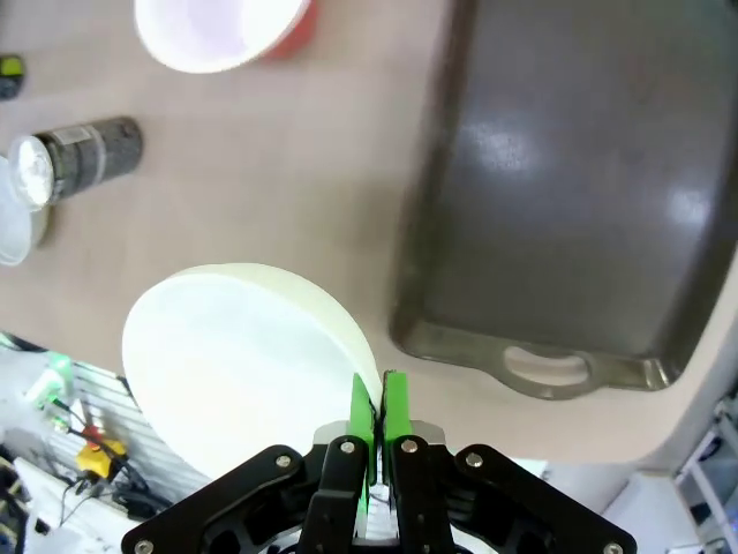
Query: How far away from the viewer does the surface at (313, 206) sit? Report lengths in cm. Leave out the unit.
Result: 31.2
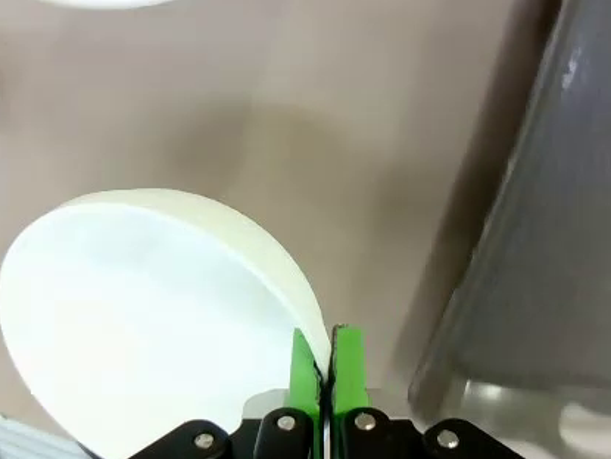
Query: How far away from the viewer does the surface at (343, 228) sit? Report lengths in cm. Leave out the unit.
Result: 23.9
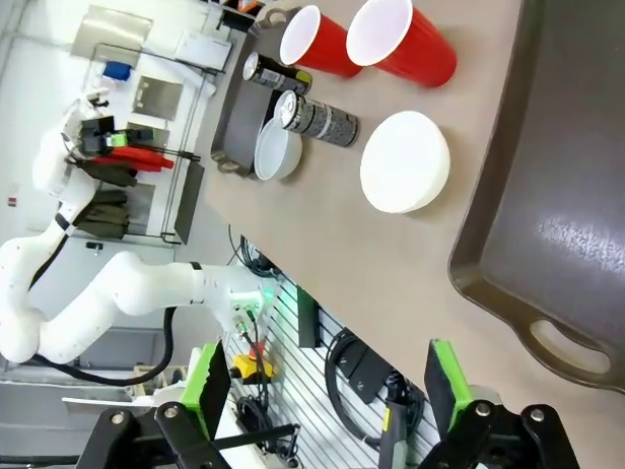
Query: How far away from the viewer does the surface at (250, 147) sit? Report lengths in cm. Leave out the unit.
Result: 78.7
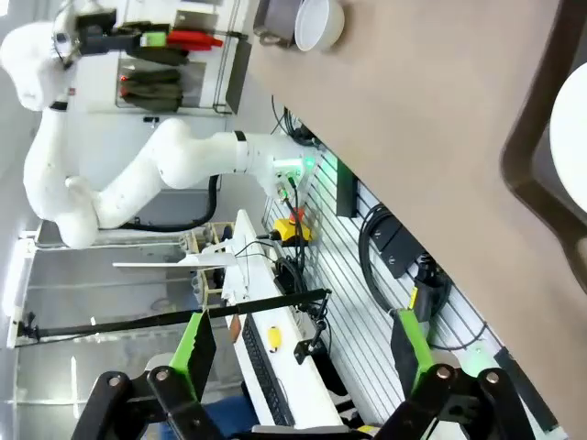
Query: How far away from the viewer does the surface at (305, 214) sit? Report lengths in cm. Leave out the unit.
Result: 92.4
